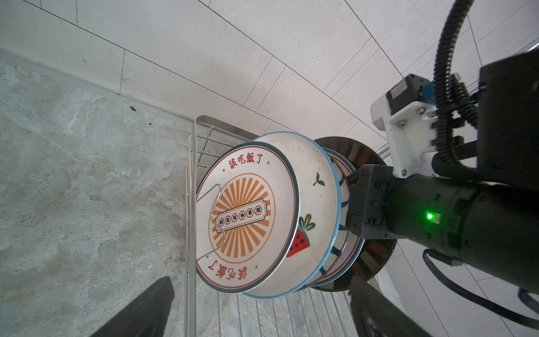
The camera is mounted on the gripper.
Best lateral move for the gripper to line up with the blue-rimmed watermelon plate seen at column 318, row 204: right.
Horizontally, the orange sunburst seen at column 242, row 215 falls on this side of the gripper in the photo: left
